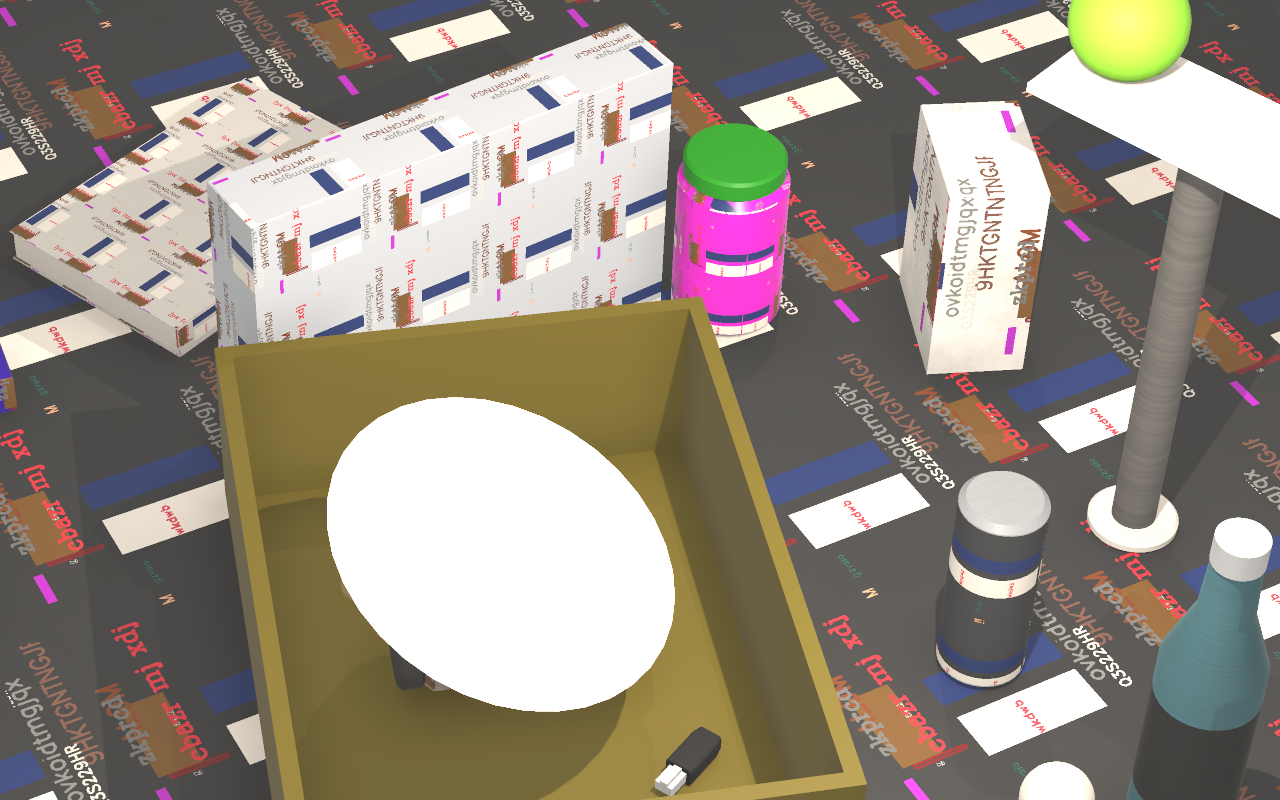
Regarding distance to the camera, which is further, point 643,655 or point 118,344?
point 118,344

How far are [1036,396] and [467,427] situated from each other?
1.440 feet

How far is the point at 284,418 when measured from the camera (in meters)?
1.867

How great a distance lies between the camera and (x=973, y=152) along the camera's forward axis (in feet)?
6.408

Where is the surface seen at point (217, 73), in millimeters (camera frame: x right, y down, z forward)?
(-310, -239, 2238)

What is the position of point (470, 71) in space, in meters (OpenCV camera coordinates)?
(-0.125, -0.242, 2.251)

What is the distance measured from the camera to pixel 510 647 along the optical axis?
1686mm

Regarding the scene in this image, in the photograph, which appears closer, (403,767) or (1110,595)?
(403,767)

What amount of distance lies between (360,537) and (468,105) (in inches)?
13.21

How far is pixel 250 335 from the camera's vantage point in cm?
185.7

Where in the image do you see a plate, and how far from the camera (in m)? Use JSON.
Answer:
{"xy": [500, 554], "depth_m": 1.723}

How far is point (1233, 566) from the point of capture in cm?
157.7

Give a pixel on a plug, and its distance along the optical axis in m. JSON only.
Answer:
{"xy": [689, 760], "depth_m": 1.739}

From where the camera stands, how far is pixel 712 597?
185.5 centimetres

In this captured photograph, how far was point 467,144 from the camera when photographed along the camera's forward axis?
1860 millimetres

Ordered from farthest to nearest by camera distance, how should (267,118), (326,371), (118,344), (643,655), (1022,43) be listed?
(1022,43) > (267,118) > (118,344) > (326,371) > (643,655)

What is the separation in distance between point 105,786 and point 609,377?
0.404 meters

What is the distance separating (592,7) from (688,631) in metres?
0.656

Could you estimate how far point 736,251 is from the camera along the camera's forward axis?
1.984 metres
